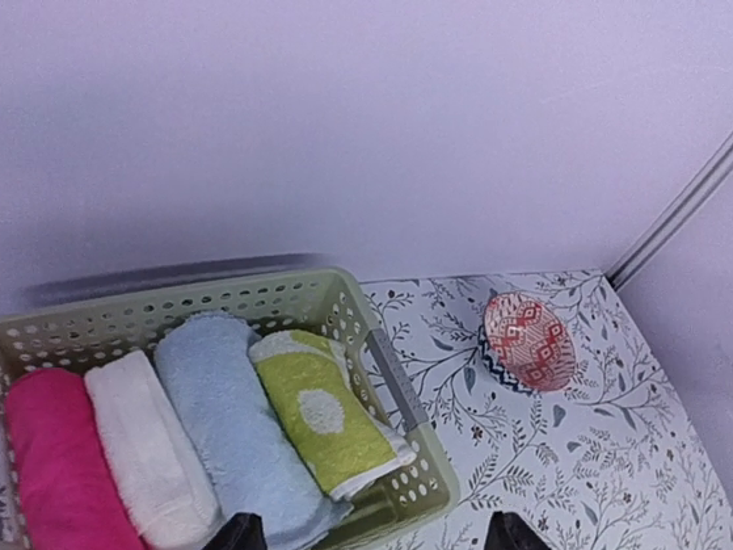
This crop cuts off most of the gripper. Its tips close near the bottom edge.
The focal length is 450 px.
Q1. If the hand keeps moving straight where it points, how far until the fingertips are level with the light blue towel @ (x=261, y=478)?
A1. That'd be 12.9 cm.

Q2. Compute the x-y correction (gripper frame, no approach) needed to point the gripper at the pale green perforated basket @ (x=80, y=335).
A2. Shift 21.3 cm to the left and 4.8 cm down.

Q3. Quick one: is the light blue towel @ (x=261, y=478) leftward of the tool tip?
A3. Yes.

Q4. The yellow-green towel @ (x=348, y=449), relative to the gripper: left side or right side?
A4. I'd say left.

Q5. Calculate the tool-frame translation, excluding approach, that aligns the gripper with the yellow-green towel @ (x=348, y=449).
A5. The sideways and vertical offset from the gripper's axis to the yellow-green towel @ (x=348, y=449) is 1.9 cm to the left and 11.7 cm down.

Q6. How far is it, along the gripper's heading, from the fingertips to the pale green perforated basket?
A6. 17.6 cm from the fingertips.

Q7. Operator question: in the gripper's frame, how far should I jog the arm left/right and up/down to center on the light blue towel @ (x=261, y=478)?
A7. The alignment correction needed for the light blue towel @ (x=261, y=478) in gripper coordinates is 7.3 cm to the left and 12.3 cm down.

